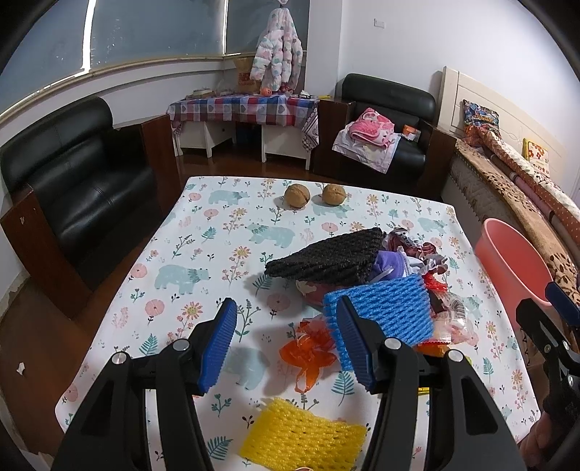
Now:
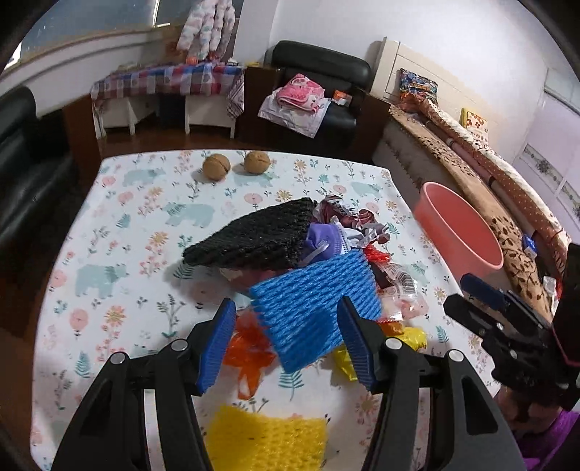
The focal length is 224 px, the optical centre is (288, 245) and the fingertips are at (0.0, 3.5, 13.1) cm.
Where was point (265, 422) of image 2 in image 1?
[311, 420]
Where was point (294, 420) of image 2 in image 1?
[337, 422]
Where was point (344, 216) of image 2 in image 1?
[409, 247]
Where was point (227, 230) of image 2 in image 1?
[306, 251]
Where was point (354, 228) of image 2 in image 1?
[416, 257]
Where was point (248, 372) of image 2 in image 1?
[308, 371]
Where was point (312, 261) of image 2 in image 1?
[378, 281]
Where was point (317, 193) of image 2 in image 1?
[387, 226]
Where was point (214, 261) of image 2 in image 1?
[293, 274]
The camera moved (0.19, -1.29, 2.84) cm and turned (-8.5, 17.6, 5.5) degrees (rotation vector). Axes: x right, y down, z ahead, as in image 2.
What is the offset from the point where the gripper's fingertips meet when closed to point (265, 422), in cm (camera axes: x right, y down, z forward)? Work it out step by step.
Same point in image 1: (311, 420)
Lens distortion: too large to triangulate
Estimated depth ~ 11.6 cm
Right of the camera ~ -1.5 cm
Down from the camera ~ 11.9 cm
Offset = (right, down, depth) - fingertips = (-1.5, 11.9, 11.6) - (0.0, 3.5, 13.1) = (-1.5, 8.4, -1.5) cm
If I closed now, would that point be between the fingertips? no
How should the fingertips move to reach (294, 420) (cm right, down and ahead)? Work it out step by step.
Same point in image 1: (337, 422)
Lens distortion: significant, but it mostly cancels in the depth
With the camera's turn undone = (337, 422) rotated by (8.5, -17.6, -5.5) degrees = (279, 368)
Parallax in y = 368 - 420 = -52 px
Pixels from centre = 368 - 245 = 123 px
Depth = (focal length * move down - pixels from centre * move ahead) / parallax = (224 * (-1.29) - 123 * 2.84) / (-52) = (-288.96 - 349.32) / (-52) = -638.28 / (-52) = 12.3 cm
Right of the camera ~ 0.4 cm
Down from the camera ~ 12.3 cm
Offset = (right, down, depth) - fingertips = (0.4, 12.3, 12.3) - (0.0, 3.5, 13.1) = (0.4, 8.8, -0.8) cm
If I closed now, would that point be between the fingertips? no
